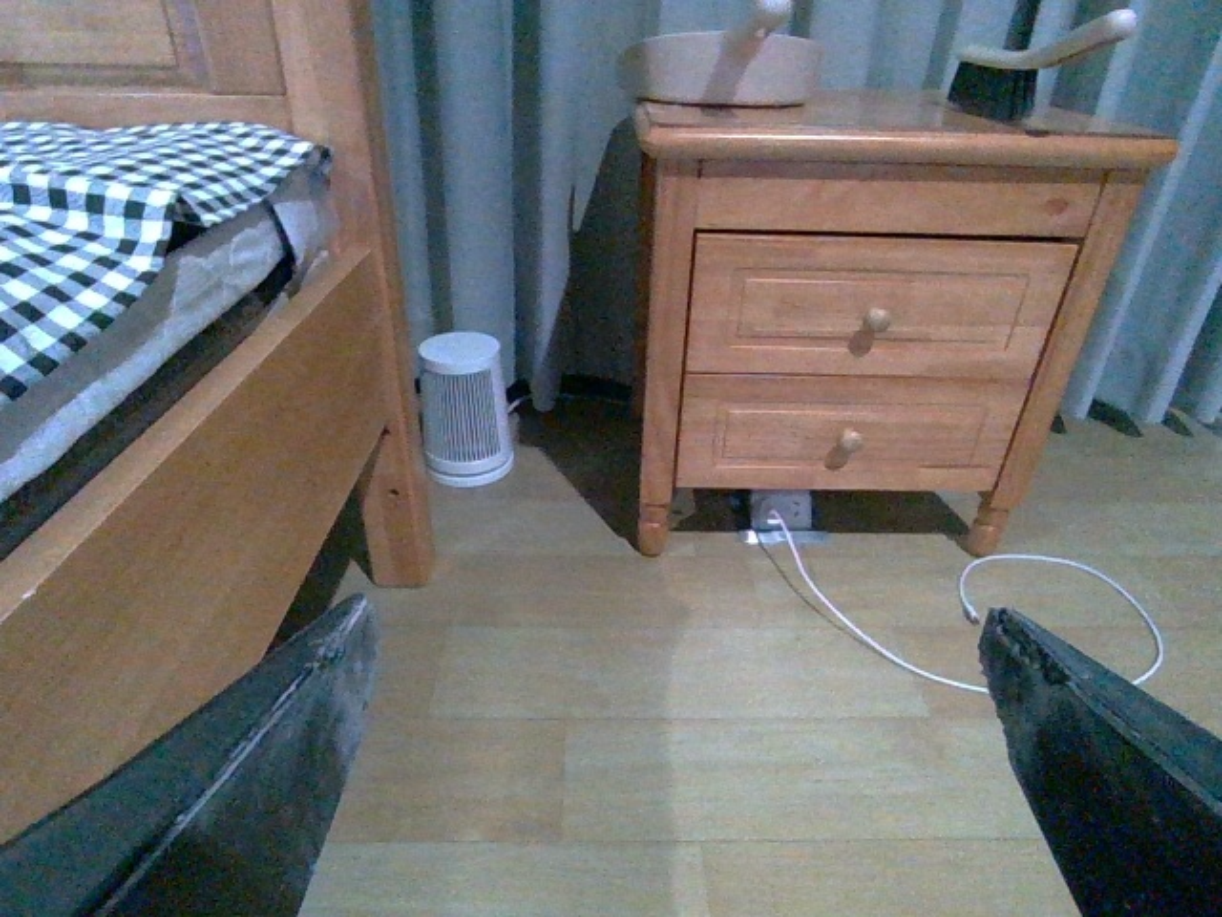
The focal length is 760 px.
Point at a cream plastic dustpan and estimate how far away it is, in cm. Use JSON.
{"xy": [749, 65], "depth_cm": 73.5}
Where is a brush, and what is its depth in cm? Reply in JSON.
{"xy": [995, 81], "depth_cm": 75.3}
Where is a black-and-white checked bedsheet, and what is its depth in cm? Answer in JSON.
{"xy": [90, 199], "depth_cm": 39.9}
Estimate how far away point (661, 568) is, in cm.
94.5
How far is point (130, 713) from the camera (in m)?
0.332
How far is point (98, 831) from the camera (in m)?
0.062
